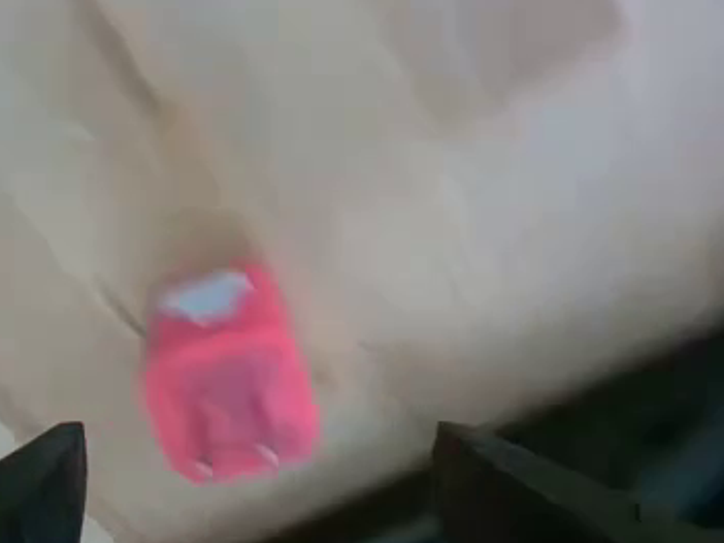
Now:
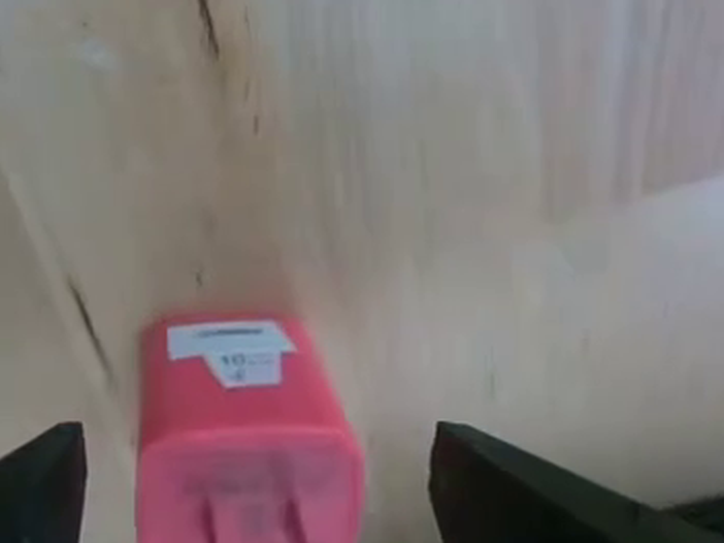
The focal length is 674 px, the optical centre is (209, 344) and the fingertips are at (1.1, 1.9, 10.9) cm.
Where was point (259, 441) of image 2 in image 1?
[216, 353]
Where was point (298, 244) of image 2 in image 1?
[245, 211]
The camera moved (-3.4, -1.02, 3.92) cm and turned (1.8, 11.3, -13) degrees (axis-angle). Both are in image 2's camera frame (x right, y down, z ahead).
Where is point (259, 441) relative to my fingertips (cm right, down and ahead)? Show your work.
Match in image 1: (216, 353)
Lens distortion: small
Corrected for the turn = (216, 353) rotated by (-1.8, -11.3, 13) degrees = (78, 361)
Disparity in x = 78 - 259 = -181 px
Pixels from centre = 78 - 209 = -131 px
Depth = (focal length * move right - pixels from centre * move ahead) / disparity = (674 * (-3.4) - (-131) * 3.92) / (-181) = (-2291.6 - (-513.52)) / (-181) = -1778.08 / (-181) = 9.8 cm
Right of the camera = (x - centre x) * depth / focal length = (259 - 209) * 9.8 / 674 = 0.7 cm
Down from the camera = (y - centre y) * depth / focal length = (441 - 344) * 9.8 / 674 = 1.4 cm
Offset = (right, down, depth) - fingertips = (0.7, 1.4, 9.8) - (1.1, 1.9, 10.9) = (-0.4, -0.5, -1.1) cm
Would closing now pinch that exact spot? yes
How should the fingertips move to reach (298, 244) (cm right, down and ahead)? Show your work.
Match in image 1: (245, 211)
Lens distortion: small
Corrected for the turn = (245, 211) rotated by (-1.8, -11.3, 13) degrees = (139, 229)
Disparity in x = 139 - 298 = -159 px
Pixels from centre = 139 - 209 = -70 px
Depth = (focal length * move right - pixels from centre * move ahead) / disparity = (674 * (-3.4) - (-70) * 3.92) / (-159) = (-2291.6 - (-274.4)) / (-159) = -2017.2 / (-159) = 12.7 cm
Right of the camera = (x - centre x) * depth / focal length = (298 - 209) * 12.7 / 674 = 1.7 cm
Down from the camera = (y - centre y) * depth / focal length = (244 - 344) * 12.7 / 674 = -1.9 cm
Offset = (right, down, depth) - fingertips = (1.7, -1.9, 12.7) - (1.1, 1.9, 10.9) = (0.6, -3.8, 1.8) cm
Would closing now pinch that exact spot? no
